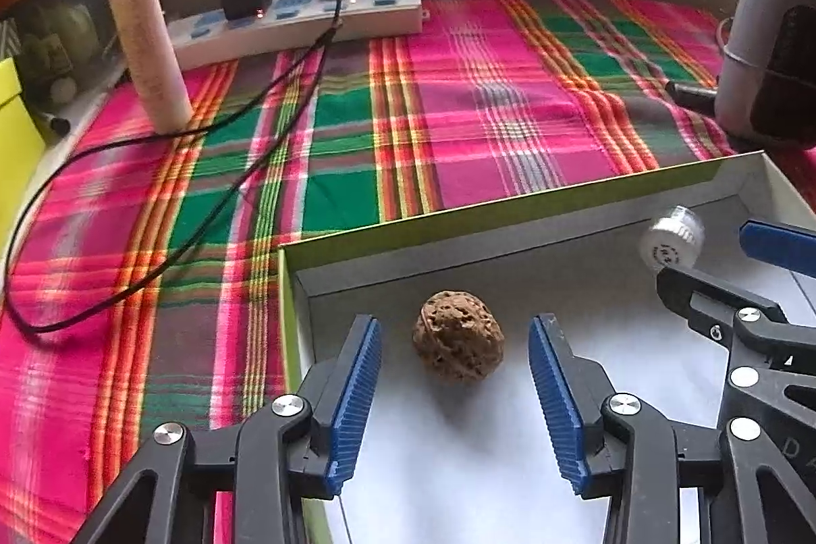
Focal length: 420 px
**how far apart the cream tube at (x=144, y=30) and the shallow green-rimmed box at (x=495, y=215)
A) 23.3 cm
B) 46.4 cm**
A)

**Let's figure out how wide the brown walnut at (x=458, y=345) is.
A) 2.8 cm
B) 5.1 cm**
A)

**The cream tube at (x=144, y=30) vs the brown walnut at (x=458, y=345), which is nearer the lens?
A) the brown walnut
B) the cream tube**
A)

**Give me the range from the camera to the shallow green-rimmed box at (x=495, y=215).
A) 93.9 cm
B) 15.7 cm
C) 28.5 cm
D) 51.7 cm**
B)

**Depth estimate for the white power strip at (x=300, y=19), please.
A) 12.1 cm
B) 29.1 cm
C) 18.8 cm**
B)

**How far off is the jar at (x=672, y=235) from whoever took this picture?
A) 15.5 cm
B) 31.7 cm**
A)

